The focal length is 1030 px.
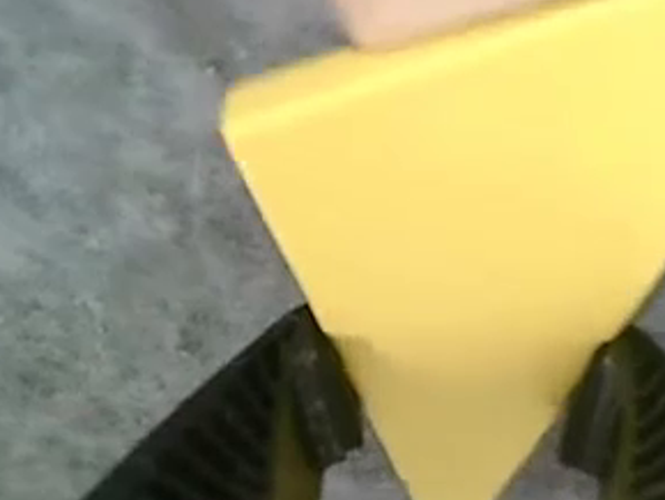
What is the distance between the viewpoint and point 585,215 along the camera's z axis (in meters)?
0.108

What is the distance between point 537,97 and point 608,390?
3.3cm

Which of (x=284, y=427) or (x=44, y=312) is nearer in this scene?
(x=284, y=427)

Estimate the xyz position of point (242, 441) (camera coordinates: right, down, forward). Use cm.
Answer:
(-0.8, 1.8, 10.5)

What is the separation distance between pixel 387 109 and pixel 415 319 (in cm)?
2.6

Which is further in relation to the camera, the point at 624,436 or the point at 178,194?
the point at 178,194

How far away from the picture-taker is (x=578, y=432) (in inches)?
4.57

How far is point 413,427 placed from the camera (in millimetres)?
127

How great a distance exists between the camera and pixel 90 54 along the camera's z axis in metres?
0.117

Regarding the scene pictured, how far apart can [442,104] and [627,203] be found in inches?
0.90

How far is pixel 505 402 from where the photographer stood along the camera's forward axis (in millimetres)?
124

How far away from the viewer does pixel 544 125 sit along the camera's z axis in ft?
0.337

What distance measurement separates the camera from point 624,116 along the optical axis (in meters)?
0.102

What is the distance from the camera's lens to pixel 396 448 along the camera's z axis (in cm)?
12.9

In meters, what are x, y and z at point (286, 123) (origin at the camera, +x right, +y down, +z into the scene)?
(-0.005, -0.013, 0.105)

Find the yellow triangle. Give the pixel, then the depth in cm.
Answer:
[528, 176], 10.6 cm
